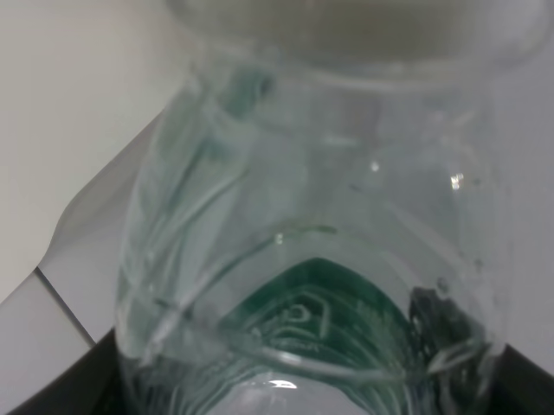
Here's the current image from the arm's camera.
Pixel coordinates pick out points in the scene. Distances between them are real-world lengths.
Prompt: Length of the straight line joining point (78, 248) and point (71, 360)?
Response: ~8.0 inches

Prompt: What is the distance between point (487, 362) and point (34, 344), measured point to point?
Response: ~11.4 inches

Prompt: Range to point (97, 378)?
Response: ~3.8 inches

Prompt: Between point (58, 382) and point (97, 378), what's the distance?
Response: ~0.4 inches

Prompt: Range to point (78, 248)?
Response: ~11.0 inches

